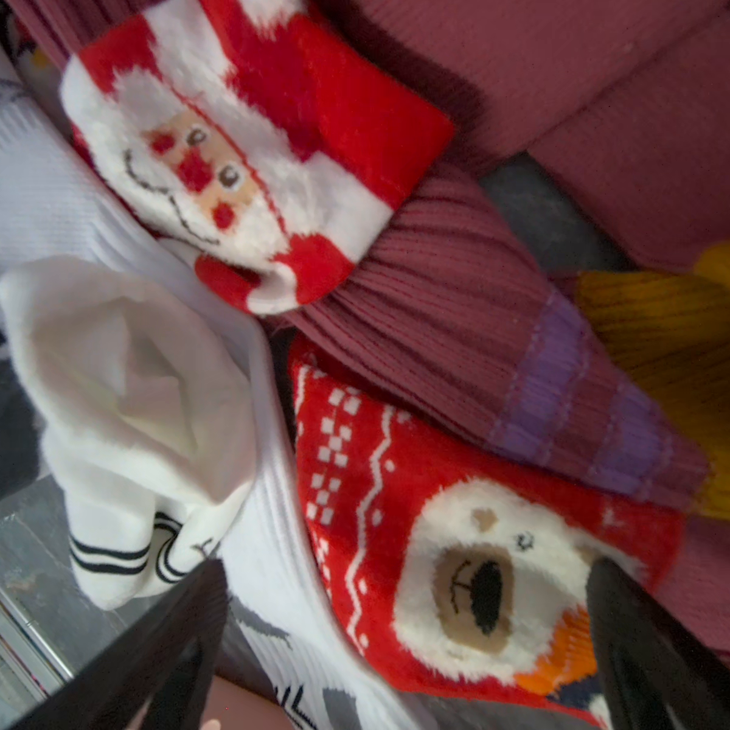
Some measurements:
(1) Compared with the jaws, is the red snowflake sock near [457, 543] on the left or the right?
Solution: right
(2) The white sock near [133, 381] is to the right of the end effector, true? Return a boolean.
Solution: false
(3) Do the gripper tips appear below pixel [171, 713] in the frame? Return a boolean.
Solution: false
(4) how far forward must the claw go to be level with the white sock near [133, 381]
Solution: about 0.019 m
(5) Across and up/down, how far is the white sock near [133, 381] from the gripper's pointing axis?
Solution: left by 0.063 m and up by 0.041 m
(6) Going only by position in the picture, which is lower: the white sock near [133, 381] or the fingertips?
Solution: the fingertips
